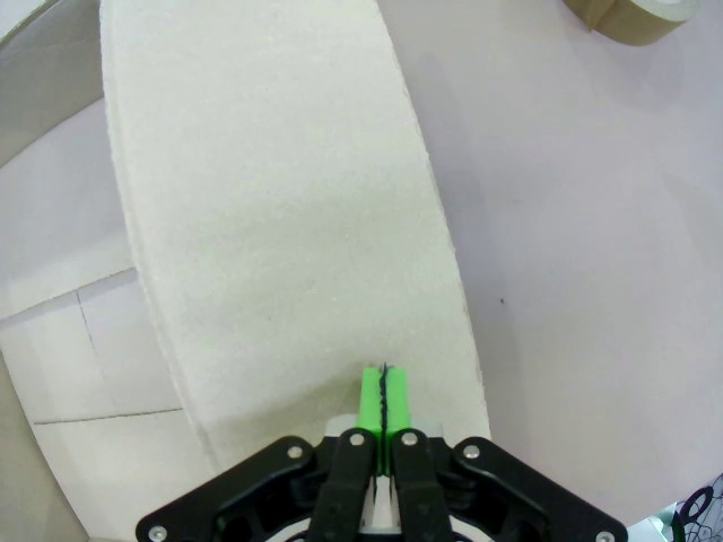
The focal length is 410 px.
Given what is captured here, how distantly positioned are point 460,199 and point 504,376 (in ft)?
0.364

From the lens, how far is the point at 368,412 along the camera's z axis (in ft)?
0.376

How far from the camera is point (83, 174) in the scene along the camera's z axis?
222mm

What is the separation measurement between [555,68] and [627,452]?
10.91 inches

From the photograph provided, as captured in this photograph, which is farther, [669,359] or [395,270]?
[669,359]

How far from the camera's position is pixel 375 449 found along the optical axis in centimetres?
9.9

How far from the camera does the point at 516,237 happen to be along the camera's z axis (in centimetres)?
22.4

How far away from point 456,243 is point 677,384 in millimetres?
210

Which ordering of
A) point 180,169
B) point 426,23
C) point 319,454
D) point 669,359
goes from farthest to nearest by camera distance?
point 669,359 > point 426,23 > point 180,169 > point 319,454

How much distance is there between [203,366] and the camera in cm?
13.4

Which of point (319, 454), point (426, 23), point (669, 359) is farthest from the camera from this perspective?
point (669, 359)

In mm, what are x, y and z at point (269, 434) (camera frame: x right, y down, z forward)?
(-35, 57, 140)

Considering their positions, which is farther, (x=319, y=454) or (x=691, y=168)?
(x=691, y=168)

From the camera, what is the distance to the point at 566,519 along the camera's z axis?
0.223 ft

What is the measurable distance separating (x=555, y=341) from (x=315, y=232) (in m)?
0.175

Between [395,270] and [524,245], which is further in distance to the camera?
[524,245]

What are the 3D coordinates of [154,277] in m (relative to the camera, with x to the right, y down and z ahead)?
(-0.073, -0.002, 0.129)

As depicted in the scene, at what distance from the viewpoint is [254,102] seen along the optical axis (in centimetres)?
12.4

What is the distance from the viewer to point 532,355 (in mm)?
232

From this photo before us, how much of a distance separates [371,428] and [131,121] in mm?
133

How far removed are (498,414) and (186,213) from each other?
0.696 feet

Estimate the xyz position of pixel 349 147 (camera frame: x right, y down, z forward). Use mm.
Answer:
(-4, -45, 131)

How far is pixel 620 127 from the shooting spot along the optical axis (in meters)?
0.212
